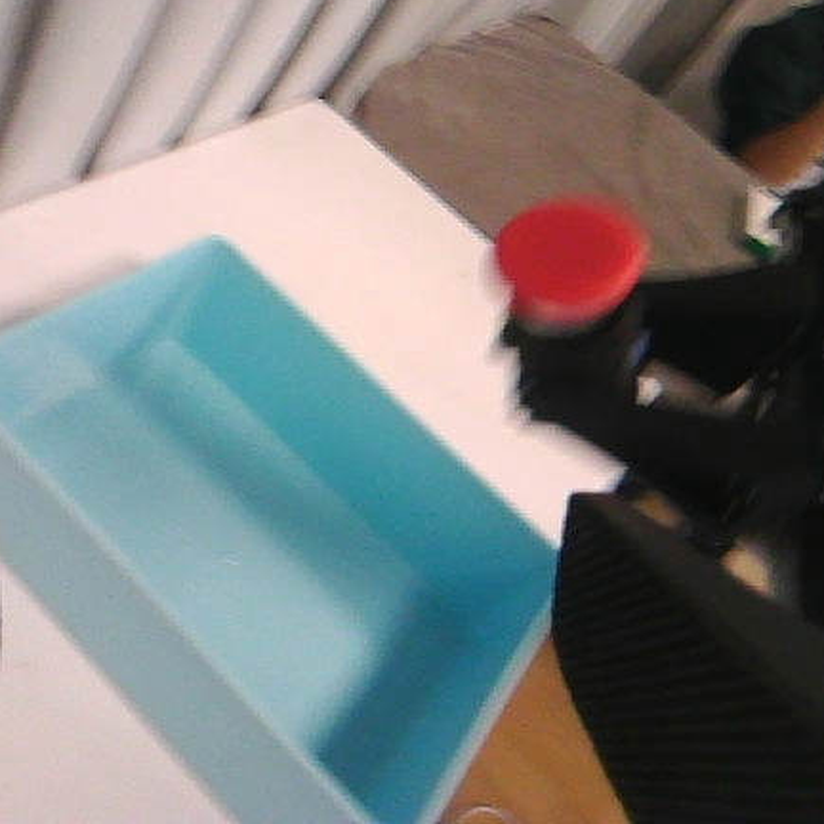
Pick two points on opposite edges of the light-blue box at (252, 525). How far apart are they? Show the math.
Real span ~ 24.3 cm
Opposite edges: (110, 676), (382, 389)
Span in pixels = sqrt((382 - 110)**2 + (676 - 389)**2) = 395 px
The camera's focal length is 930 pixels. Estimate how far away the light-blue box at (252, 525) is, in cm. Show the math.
Depth = focal length * real span / span in pixels = 930 * 24.3 / 395 = 57.2 cm
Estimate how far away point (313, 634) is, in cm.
59.3
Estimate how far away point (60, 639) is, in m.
0.52
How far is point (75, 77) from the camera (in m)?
0.63
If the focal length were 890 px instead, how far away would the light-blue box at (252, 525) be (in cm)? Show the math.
Depth = focal length * real span / span in pixels = 890 * 24.3 / 395 = 54.8 cm
